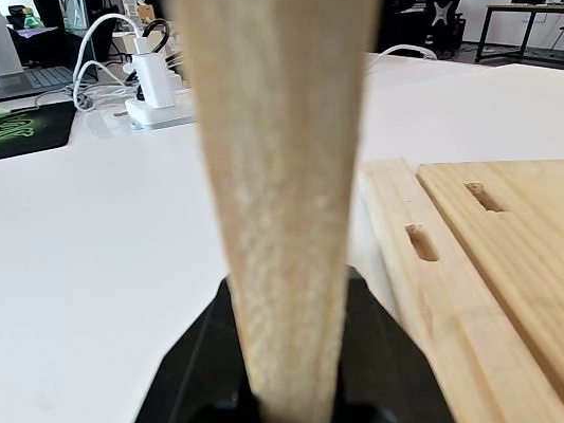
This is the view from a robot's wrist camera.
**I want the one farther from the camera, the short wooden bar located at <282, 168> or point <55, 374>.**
Point <55, 374>

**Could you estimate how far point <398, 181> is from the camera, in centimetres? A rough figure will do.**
22 centimetres

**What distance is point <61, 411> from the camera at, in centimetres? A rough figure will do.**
12 centimetres

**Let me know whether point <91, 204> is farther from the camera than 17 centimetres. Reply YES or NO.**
YES

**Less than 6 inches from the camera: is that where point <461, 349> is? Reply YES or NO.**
YES

